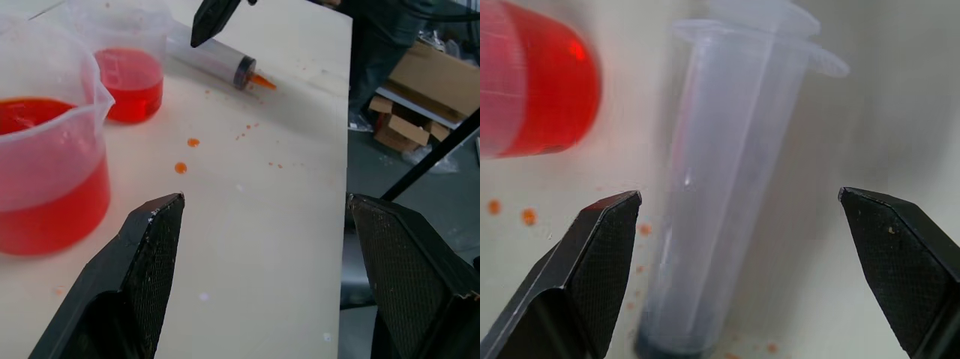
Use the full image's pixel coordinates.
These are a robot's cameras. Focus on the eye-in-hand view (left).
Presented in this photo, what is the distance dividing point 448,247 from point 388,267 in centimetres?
1.6

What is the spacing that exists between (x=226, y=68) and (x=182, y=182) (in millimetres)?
158

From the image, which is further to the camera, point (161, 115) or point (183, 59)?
point (183, 59)

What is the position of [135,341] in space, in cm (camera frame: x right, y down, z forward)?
(-2.2, 3.5, 6.3)

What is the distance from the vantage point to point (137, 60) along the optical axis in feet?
0.788

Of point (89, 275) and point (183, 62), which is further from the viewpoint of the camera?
point (183, 62)

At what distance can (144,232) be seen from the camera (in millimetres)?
69

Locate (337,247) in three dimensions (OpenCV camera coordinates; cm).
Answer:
(8.2, 5.6, 24.4)

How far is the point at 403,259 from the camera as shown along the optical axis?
7.1 centimetres

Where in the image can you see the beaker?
[45, 164]

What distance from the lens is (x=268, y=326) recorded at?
19.4cm

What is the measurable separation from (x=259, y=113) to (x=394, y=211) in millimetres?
267

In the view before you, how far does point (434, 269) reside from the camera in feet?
0.201

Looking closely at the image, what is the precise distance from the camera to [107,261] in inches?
2.46

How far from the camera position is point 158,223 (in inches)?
2.95

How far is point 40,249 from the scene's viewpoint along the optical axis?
0.179m

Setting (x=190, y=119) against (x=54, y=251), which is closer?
(x=54, y=251)

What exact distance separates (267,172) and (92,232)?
0.504ft
